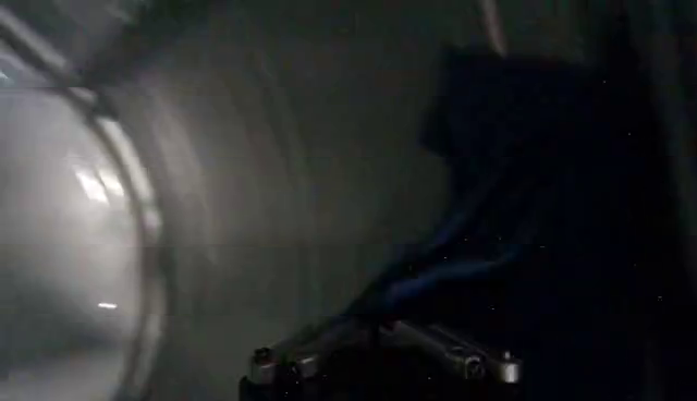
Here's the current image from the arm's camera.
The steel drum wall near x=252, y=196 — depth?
7.1 in

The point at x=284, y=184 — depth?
7.1 in

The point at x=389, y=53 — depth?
6.8 in

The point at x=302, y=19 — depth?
6.8 in

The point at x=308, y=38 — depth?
6.8 in

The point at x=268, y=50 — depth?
6.8 in

